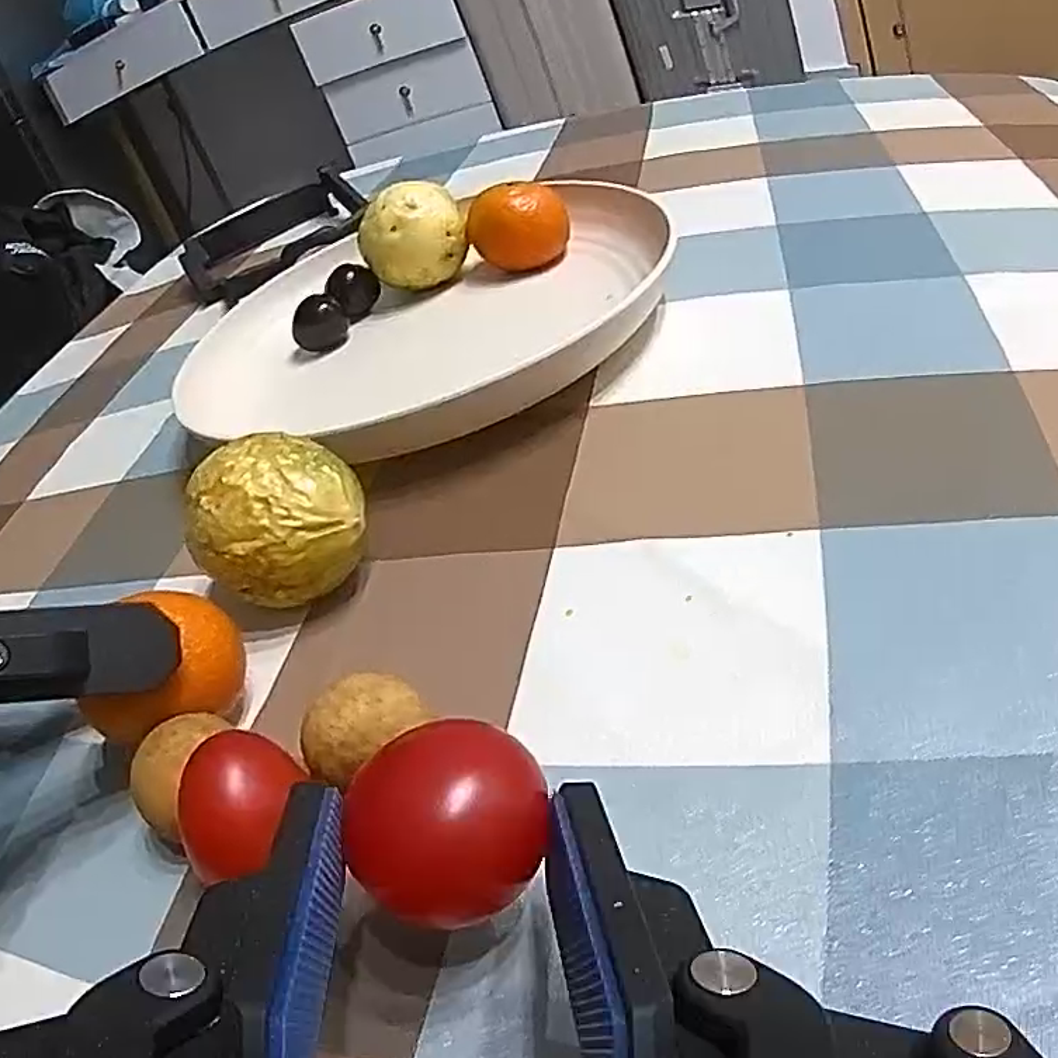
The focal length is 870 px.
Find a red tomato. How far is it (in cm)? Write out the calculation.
Pixel: (443, 825)
Edges: (374, 896), (523, 747)
Size in the image = sqrt((523 - 374)^2 + (896 - 747)^2) = 211 px
Actual size ≈ 3.2 cm
Distance = focal length * actual size / size in the image = 870 * 3.2 / 211 = 13.2 cm
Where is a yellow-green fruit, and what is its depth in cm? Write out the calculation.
Pixel: (271, 509)
Edges: (184, 520), (364, 520)
Size in the image = 364 - 184 = 180 px
Actual size ≈ 4.8 cm
Distance = focal length * actual size / size in the image = 870 * 4.8 / 180 = 23.2 cm
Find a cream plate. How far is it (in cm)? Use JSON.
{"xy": [427, 368], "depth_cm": 32.3}
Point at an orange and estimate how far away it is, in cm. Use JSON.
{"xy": [521, 224], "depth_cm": 33.8}
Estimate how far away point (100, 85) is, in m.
1.89
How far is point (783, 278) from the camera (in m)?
0.29
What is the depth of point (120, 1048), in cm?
6.6
